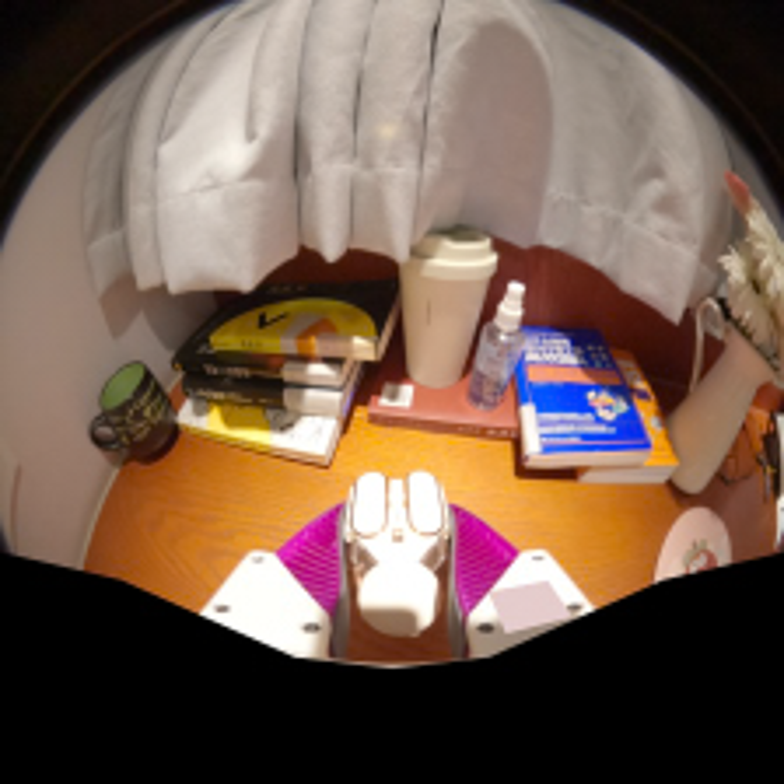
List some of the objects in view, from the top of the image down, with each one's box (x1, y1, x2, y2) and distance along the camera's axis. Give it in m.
white travel cup: [399, 228, 497, 388], 0.235 m
black book: [172, 276, 399, 371], 0.308 m
clear spray bottle: [469, 280, 525, 410], 0.260 m
blue book: [514, 326, 651, 469], 0.272 m
red book: [368, 329, 522, 441], 0.326 m
black book: [172, 343, 357, 388], 0.290 m
black book: [182, 364, 364, 416], 0.292 m

